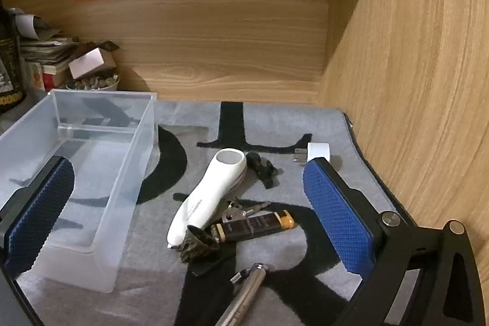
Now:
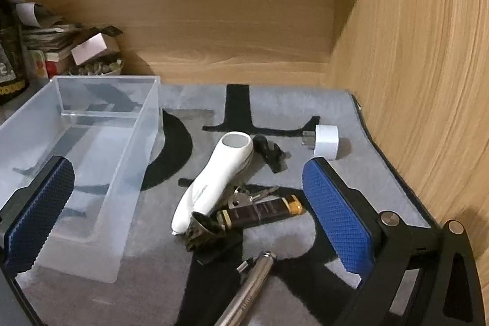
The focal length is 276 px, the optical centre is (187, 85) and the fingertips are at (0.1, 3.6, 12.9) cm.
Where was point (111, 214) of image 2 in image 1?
[108, 226]
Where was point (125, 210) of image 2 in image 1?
[121, 223]
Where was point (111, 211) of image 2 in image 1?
[108, 224]
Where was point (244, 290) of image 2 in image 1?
[238, 300]
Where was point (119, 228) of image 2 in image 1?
[116, 240]
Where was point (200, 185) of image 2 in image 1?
[194, 200]
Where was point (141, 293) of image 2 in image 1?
[136, 303]
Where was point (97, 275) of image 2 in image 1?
[93, 285]
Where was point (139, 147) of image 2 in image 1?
[134, 162]
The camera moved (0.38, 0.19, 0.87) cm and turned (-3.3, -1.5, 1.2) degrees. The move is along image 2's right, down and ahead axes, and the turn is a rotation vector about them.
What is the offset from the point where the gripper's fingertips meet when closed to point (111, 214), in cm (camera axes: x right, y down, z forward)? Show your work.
In image 1: (108, 226)
Lens distortion: too large to triangulate
Estimated depth: about 17.5 cm
Right of the camera: about -5.4 cm
Down from the camera: about 9.2 cm
From the fingertips = (right, down, depth) - fingertips = (-5.4, 9.2, 17.5) - (0.1, 3.6, 12.9) = (-5.5, 5.6, 4.6) cm
Would closing now pinch that exact spot? no
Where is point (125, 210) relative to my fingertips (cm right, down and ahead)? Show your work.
In image 1: (121, 223)
Lens distortion: too large to triangulate
Estimated depth: about 21.3 cm
Right of the camera: about -5.3 cm
Down from the camera: about 10.7 cm
From the fingertips = (right, down, depth) - fingertips = (-5.3, 10.7, 21.3) - (0.1, 3.6, 12.9) = (-5.4, 7.1, 8.4) cm
Would closing now pinch that exact spot? no
